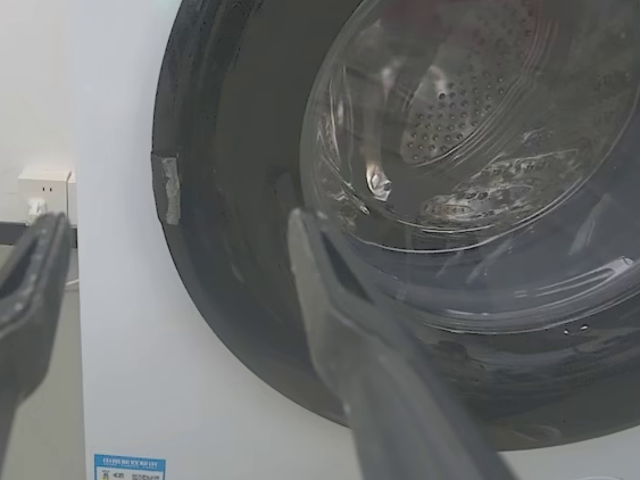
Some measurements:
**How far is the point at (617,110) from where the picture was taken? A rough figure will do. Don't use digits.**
Four hundred sixty millimetres.

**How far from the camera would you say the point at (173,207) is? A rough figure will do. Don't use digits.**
Three hundred fifty-one millimetres.

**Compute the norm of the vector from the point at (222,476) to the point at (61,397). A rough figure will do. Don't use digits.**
Three hundred forty millimetres.

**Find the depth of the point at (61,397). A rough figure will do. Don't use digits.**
Seven hundred sixty-nine millimetres.

